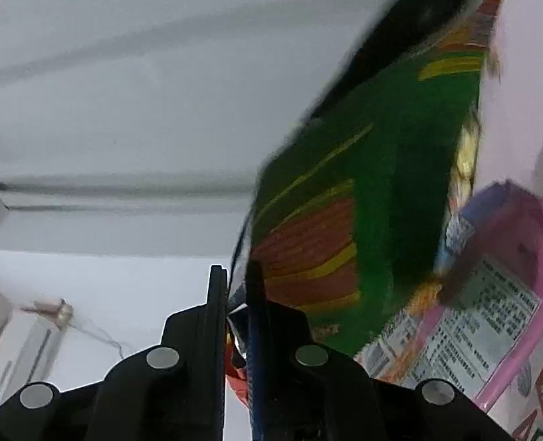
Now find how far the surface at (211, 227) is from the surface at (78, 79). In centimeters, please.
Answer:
80.7 cm
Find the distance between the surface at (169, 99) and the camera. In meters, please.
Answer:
1.362 m
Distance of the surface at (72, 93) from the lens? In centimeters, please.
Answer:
137.9 cm
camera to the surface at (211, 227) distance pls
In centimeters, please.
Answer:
170.7 cm
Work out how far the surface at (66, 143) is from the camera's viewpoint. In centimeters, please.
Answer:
158.4 cm
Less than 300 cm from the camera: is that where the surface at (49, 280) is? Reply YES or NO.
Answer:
YES
